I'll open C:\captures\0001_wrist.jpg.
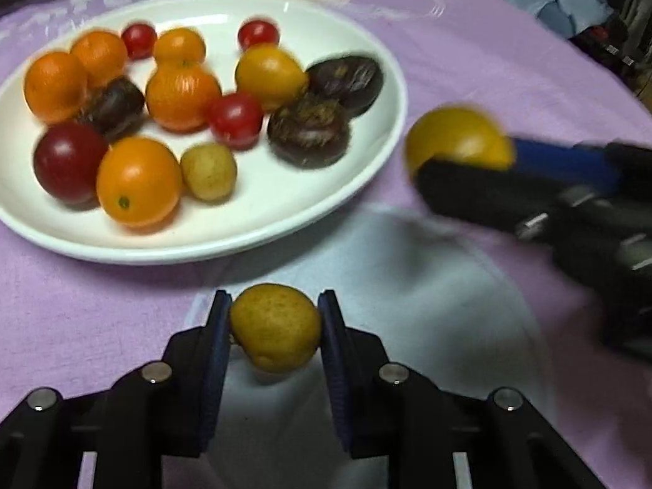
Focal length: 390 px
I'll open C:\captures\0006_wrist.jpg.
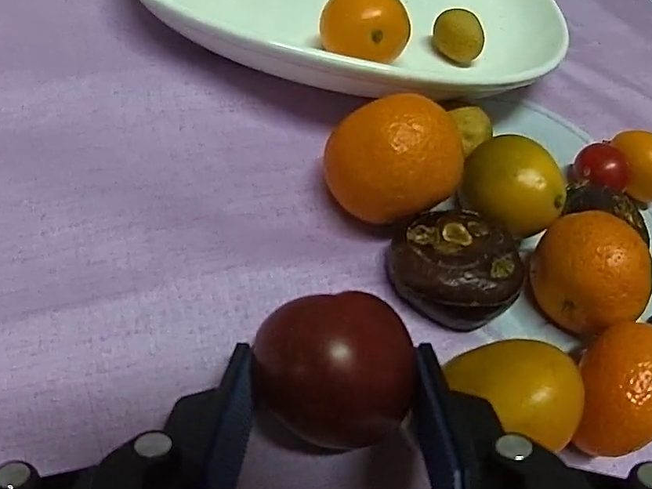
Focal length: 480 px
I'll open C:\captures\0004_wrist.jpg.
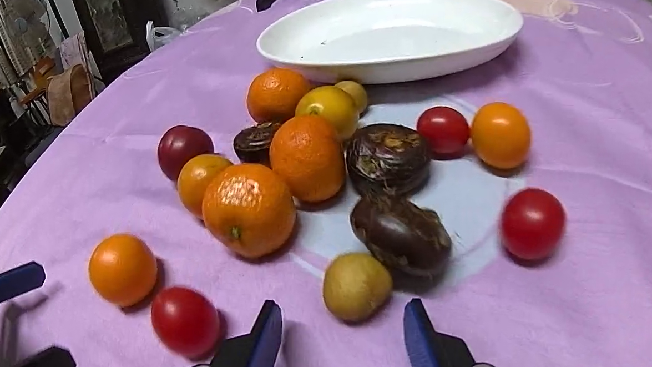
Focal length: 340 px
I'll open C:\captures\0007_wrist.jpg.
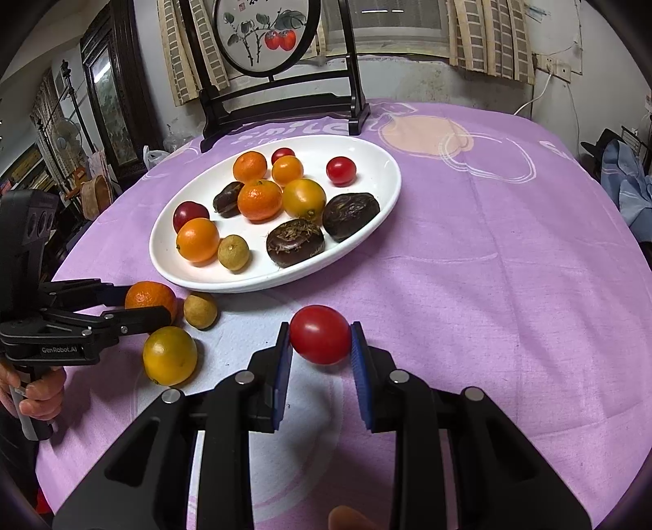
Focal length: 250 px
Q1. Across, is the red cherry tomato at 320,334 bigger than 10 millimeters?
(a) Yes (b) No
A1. a

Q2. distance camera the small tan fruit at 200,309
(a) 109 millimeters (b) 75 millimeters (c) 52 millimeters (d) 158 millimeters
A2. d

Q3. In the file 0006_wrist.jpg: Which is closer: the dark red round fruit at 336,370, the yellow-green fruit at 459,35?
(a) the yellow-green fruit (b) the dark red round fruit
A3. b

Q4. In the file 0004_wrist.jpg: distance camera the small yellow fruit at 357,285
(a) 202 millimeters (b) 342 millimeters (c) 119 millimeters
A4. c

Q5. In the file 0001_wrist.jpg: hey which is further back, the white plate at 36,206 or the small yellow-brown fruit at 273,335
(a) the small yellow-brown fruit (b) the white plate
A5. b

